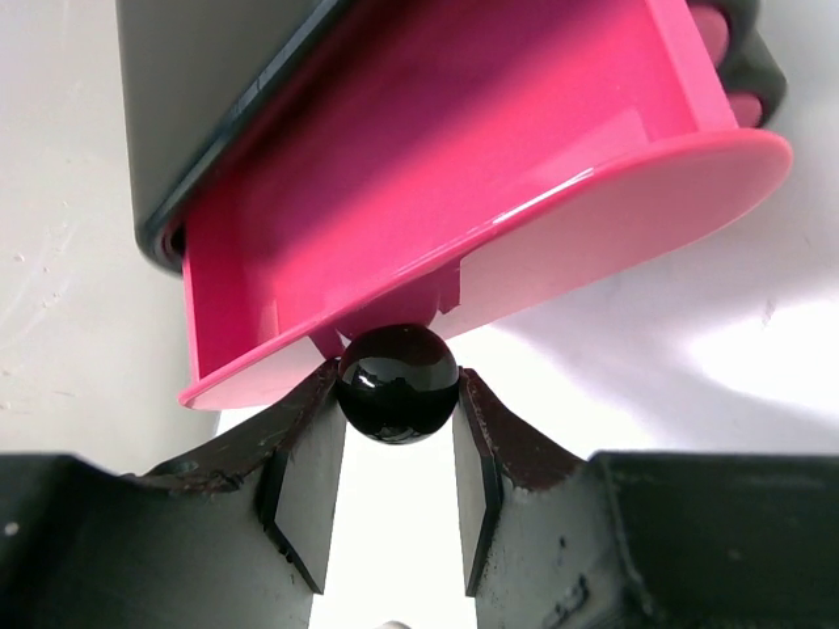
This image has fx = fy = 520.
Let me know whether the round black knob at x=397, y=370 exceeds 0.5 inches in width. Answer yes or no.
Yes
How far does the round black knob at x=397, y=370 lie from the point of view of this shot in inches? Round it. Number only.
5
